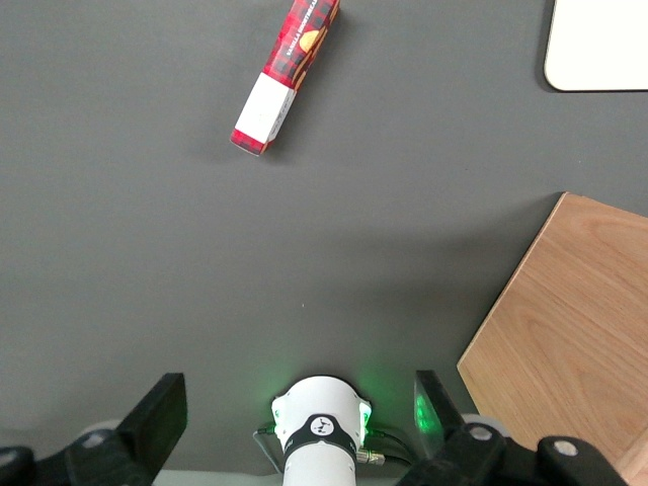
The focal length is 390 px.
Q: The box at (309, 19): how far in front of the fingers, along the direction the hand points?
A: 32.7 cm
